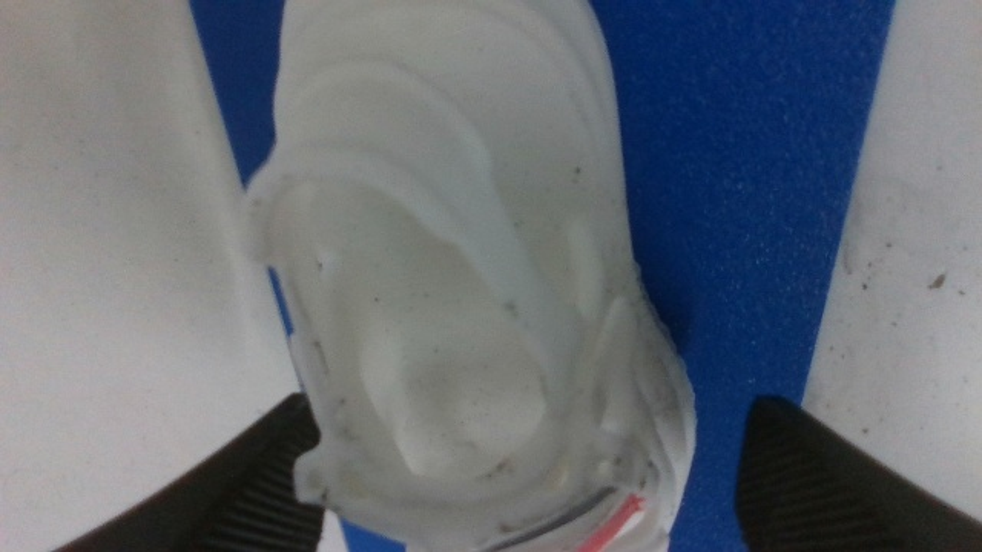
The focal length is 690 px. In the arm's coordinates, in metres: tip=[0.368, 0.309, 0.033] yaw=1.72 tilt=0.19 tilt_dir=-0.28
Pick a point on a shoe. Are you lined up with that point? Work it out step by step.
Shoe: pixel (477, 261)
Spot straight below the gripper: (523, 466)
Offset right in the picture ≈ -0.009 m
Offset up in the picture ≈ 0.035 m
Picture right, in the arm's axes = (cos(yaw), sin(yaw)) = (cos(1.72), sin(1.72)) = (-0.149, 0.989)
Picture up, in the arm's axes = (-sin(yaw), cos(yaw)) = (-0.989, -0.149)
Move = offset right · picture right + offset up · picture up = -0.009 · (-0.149, 0.989) + 0.035 · (-0.989, -0.149) = (-0.033, -0.014) m
New position = tip + move = (0.368, 0.309) + (-0.033, -0.014) = (0.335, 0.295) m
Length of the move = √((-0.033)² + (-0.014)²) = 0.036 m
Lined up (within 0.02 m)? 0.036 ≥ 0.02, so no
